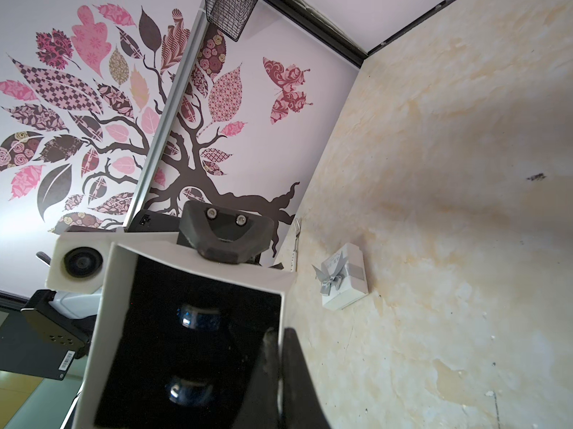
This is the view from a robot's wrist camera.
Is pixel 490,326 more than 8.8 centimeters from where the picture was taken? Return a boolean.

true

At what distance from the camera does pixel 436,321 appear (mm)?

Around 260 millimeters.

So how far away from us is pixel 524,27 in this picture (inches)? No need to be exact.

About 11 inches.

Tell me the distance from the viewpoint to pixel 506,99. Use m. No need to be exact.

It's about 0.27 meters away.

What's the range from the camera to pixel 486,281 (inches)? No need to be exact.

It's about 9 inches away.

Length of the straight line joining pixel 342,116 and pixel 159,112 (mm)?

I'd say 514 millimeters.

